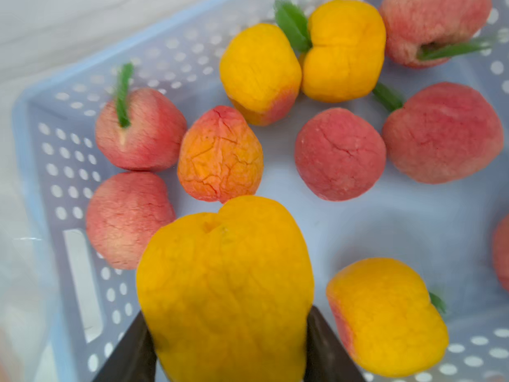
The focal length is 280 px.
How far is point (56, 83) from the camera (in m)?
0.180
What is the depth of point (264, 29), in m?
0.175
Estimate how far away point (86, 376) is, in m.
0.158
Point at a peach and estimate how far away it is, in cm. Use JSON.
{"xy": [341, 151], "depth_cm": 16.6}
